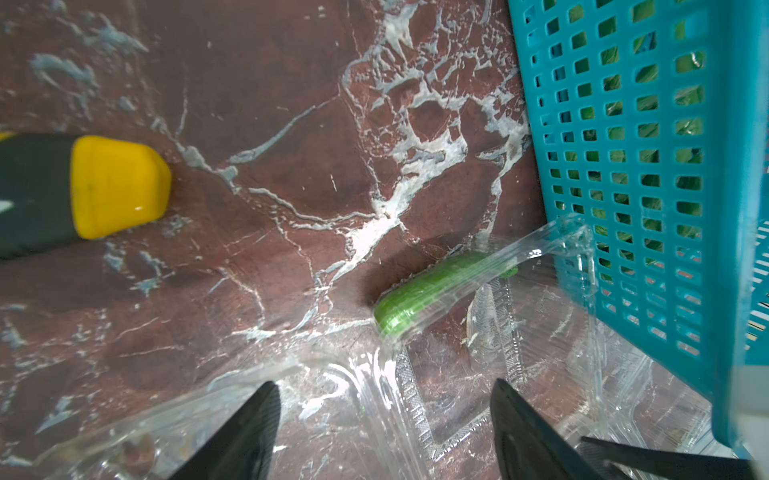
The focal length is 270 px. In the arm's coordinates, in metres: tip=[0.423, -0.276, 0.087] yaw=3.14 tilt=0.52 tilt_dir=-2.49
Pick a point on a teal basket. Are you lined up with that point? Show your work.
Teal basket: at (645, 79)
Where the gripper would land: (337, 316)
Gap right in the image ≈ 0.121 m
Gap up in the image ≈ 0.110 m
Image right, in the arm's axes = (cos(yaw), sin(yaw)) = (cos(3.14), sin(3.14)) = (-1.000, 0.002)
Image up, in the arm's axes = (-sin(yaw), cos(yaw)) = (-0.002, -1.000)
Move = gap right · image right + gap up · image up = 0.121 · (-1.000, 0.002) + 0.110 · (-0.002, -1.000) = (-0.121, -0.110) m
Target = tip + move = (0.423, -0.276) + (-0.121, -0.110) = (0.302, -0.386) m
Distance to move = √((-0.121)² + (-0.110)²) = 0.164 m
Lined up (within 0.02 m)? 0.164 ≥ 0.02, so no
